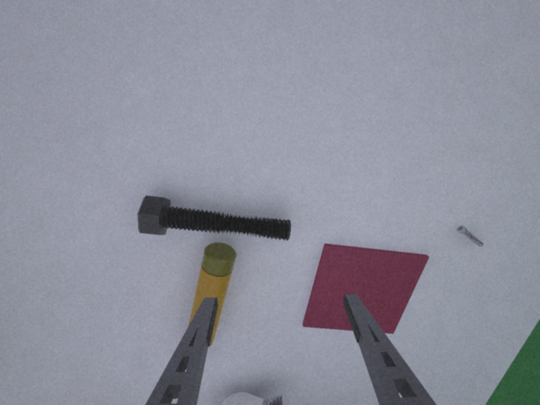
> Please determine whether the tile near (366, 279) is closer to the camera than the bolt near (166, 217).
No.
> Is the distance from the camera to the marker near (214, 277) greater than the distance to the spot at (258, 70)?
Yes.
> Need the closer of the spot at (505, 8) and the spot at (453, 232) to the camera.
The spot at (505, 8).
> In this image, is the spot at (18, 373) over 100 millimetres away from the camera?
Yes.
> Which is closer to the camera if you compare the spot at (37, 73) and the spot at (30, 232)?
The spot at (37, 73).
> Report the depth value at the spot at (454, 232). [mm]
Approximately 161 millimetres.
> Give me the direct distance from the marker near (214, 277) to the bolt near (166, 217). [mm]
Approximately 41 millimetres.
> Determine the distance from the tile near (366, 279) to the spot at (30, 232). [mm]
Approximately 197 millimetres.
